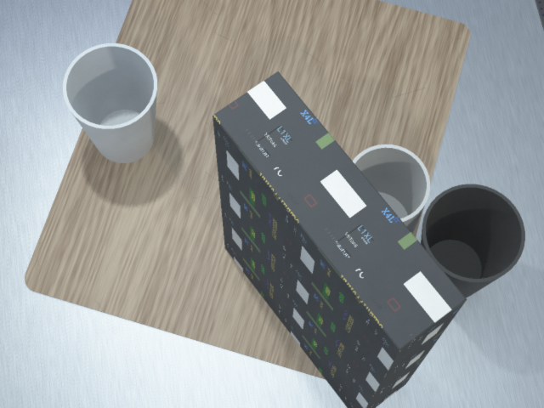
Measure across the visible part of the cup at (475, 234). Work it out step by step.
True size ≈ 8.4 cm
Endpoints: (441, 193), (507, 272)
Size in the image = √((507 − 441)² + (272 − 193)²) = 103 px
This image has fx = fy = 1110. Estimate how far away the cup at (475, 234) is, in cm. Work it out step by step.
Depth = focal length × true size / size in the image = 1110 × 8.4 / 103 = 90.5 cm
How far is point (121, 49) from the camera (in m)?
0.95
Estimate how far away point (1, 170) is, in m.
1.03
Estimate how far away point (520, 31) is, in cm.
108.7
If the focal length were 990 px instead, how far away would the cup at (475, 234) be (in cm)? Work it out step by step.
Depth = focal length × true size / size in the image = 990 × 8.4 / 103 = 80.7 cm
